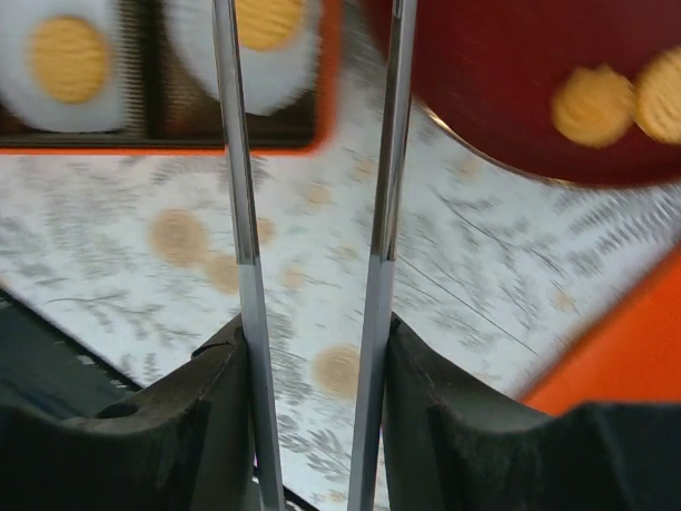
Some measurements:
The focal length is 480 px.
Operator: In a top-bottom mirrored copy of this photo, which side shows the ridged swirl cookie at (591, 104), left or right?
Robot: right
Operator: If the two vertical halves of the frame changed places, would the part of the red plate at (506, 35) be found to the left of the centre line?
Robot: yes
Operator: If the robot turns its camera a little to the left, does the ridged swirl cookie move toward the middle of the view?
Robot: no
